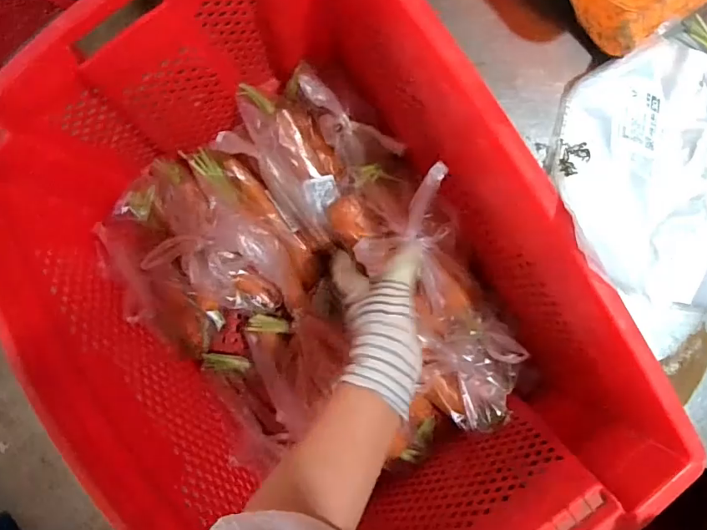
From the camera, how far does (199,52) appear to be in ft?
1.683

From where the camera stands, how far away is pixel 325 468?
337mm

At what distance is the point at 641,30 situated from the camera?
1.031ft

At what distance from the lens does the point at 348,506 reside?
1.116 feet

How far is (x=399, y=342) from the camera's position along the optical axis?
15.67 inches

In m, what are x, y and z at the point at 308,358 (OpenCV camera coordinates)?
(-0.054, 0.104, 0.576)

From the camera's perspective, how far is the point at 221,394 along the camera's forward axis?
62.4 centimetres

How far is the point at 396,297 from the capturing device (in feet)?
1.334

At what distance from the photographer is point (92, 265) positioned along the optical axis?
0.513 m

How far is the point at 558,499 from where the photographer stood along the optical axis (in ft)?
1.202
